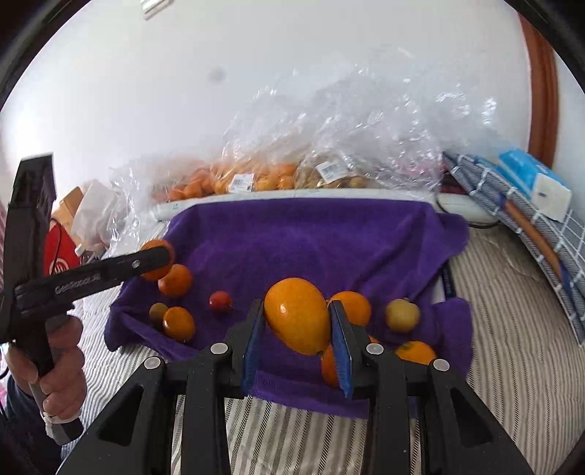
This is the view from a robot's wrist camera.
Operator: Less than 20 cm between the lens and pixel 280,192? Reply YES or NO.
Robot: NO
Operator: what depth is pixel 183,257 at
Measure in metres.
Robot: 0.277 m
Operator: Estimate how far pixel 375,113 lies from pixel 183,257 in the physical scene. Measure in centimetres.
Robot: 34.1 cm
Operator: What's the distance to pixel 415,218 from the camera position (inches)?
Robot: 8.5 in
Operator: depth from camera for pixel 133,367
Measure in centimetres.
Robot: 17.1 cm
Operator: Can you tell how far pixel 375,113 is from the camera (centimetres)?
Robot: 27.2 cm
